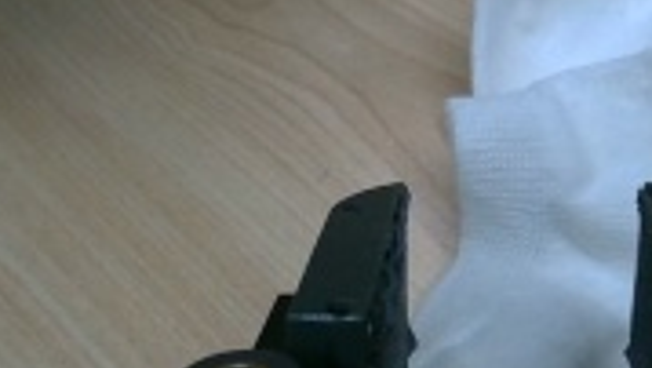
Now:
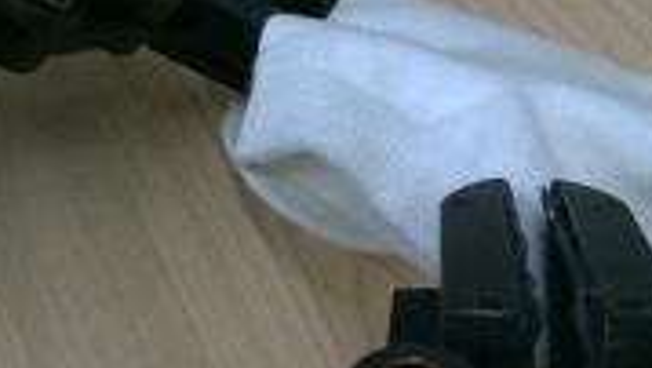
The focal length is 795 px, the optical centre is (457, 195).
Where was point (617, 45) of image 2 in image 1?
out of view
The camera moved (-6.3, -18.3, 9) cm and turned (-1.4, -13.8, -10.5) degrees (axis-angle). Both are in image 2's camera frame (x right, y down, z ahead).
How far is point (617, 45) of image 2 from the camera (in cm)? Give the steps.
Same point in image 1: out of view, so can't triangulate
Depth by eye ≈ 19.6 cm
